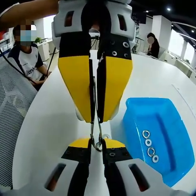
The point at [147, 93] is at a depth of 24.5 cm.
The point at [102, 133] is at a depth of 15.1 cm.
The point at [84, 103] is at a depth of 5.6 cm.
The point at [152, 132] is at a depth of 14.6 cm.
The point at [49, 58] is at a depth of 276.1 cm.
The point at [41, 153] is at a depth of 10.8 cm.
